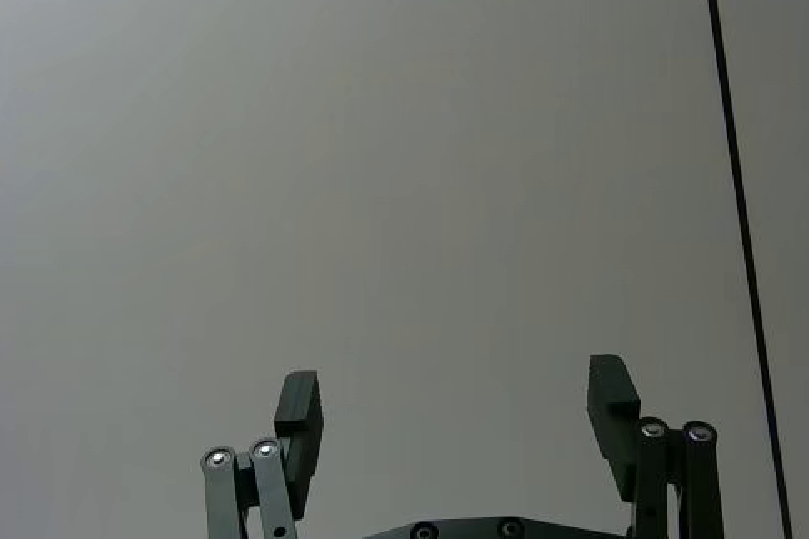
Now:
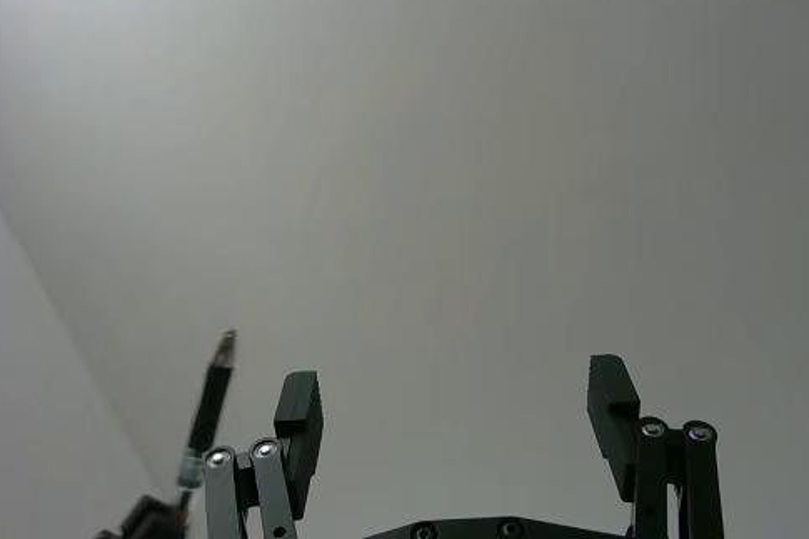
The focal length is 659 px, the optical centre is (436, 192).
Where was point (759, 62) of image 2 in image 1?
[538, 152]
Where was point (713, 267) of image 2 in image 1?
[460, 324]
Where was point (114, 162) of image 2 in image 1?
out of view
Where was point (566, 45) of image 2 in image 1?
[381, 90]
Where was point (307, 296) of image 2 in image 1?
[39, 278]
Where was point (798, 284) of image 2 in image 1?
[526, 352]
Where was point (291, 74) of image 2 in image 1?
[92, 36]
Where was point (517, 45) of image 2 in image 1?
[337, 77]
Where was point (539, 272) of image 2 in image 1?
[301, 299]
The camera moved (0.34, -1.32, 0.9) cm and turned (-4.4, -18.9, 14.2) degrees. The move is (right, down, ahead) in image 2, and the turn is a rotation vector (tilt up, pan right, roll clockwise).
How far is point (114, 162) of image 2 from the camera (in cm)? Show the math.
In image 1: out of view, so can't triangulate
Depth by eye ≈ 66.8 cm
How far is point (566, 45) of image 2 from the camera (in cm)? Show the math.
In image 1: (381, 90)
Lens distortion: small
Corrected for the turn = (381, 90) rotated by (4.4, 18.9, -14.2) degrees = (569, 25)
Parallax in y = 25 - 45 = -20 px
Pixels from centre = 25 - 192 = -167 px
Depth = (focal length × move down - pixels from centre × move ahead) / parallax = (659 × (-1.32) - (-167) × 0.9) / (-20) = (-869.88 - (-150.3)) / (-20) = -719.58 / (-20) = 36.0 cm
